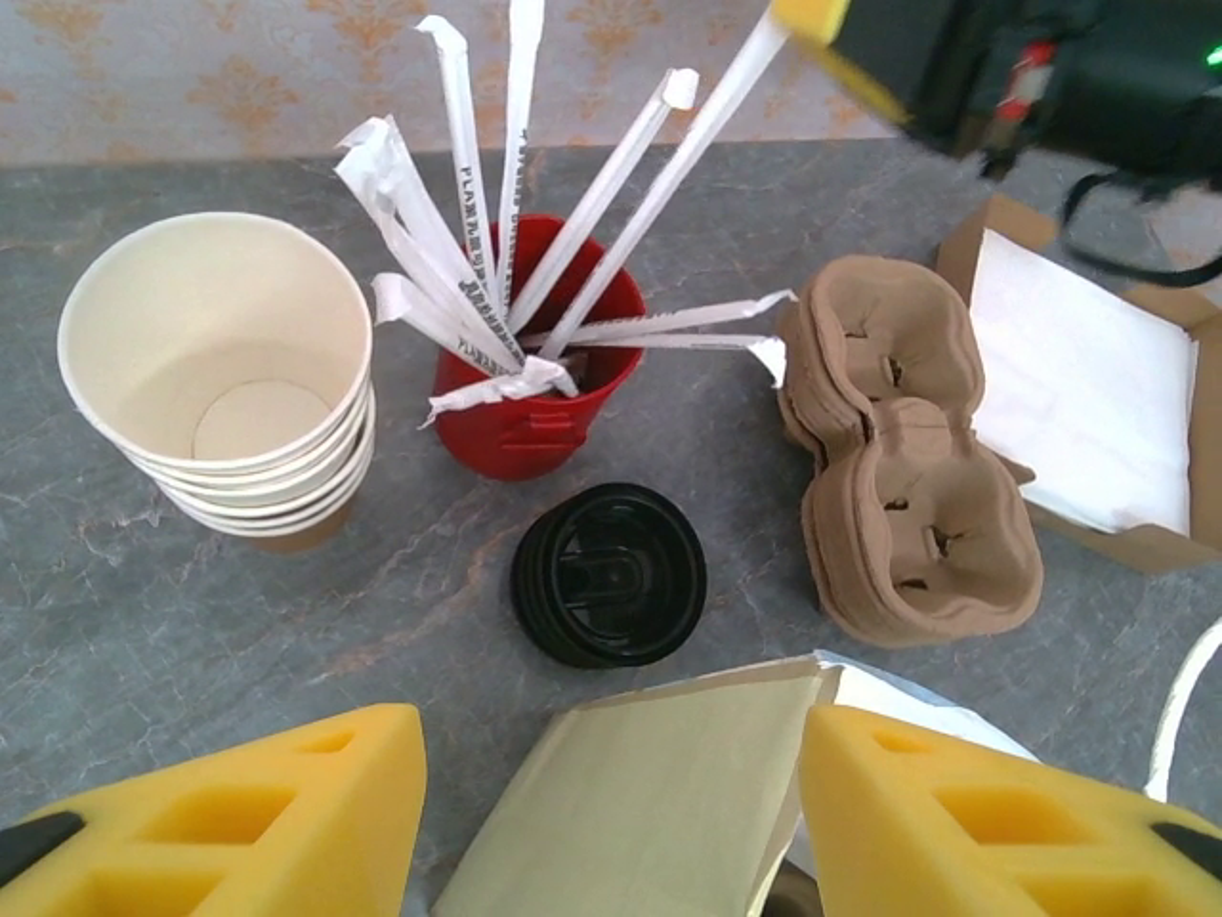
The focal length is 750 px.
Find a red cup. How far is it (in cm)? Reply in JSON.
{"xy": [510, 440], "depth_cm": 36.2}
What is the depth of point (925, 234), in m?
0.588
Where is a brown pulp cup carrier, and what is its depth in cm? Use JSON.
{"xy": [923, 553], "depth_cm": 42.2}
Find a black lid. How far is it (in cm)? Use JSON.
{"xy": [608, 581], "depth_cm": 37.9}
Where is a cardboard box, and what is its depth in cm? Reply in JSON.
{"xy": [1152, 549], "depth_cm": 49.4}
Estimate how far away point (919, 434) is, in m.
0.398
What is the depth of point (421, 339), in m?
0.446
